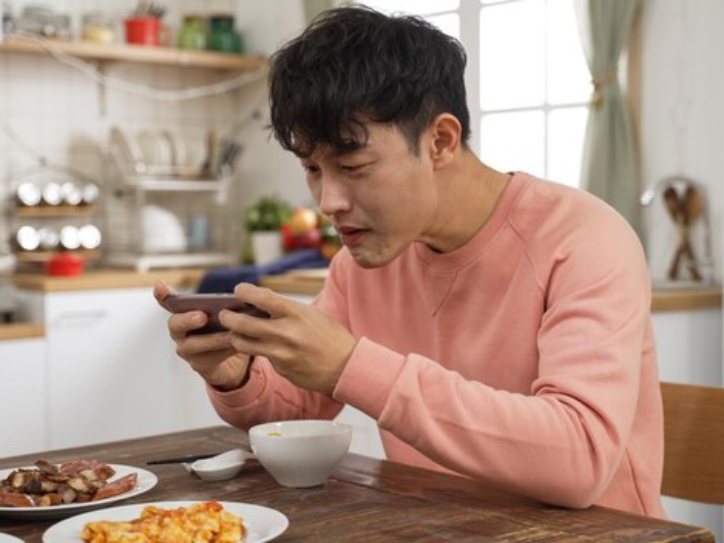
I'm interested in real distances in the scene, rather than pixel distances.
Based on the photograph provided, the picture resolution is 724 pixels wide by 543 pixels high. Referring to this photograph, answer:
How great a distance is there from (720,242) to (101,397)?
202 cm

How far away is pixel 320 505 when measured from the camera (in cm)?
131

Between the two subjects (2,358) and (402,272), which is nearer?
(402,272)

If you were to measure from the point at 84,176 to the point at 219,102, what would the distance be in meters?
0.69

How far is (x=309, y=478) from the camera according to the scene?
4.57 ft

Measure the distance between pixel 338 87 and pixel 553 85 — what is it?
7.63 feet

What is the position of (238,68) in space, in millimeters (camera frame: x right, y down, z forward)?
(-495, -814, 4738)

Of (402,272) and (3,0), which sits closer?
(402,272)

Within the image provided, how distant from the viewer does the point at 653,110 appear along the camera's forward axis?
332cm

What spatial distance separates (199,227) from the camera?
4.60 m

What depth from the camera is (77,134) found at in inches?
175

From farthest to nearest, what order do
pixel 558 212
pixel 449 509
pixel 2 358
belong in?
pixel 2 358
pixel 558 212
pixel 449 509

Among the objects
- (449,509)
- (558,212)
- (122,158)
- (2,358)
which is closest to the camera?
(449,509)

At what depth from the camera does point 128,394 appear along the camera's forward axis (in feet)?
12.9

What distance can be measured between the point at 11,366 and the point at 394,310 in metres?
2.21

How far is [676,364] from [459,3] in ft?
5.33

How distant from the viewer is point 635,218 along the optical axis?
3.32 m

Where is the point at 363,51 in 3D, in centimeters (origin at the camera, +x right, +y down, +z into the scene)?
(0, -27, 146)

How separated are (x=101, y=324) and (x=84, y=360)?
0.41 ft

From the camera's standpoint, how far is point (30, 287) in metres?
3.78

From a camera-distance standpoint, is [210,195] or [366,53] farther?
[210,195]

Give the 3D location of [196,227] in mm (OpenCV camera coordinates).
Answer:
(-641, -171, 4594)

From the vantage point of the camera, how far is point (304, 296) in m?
3.56
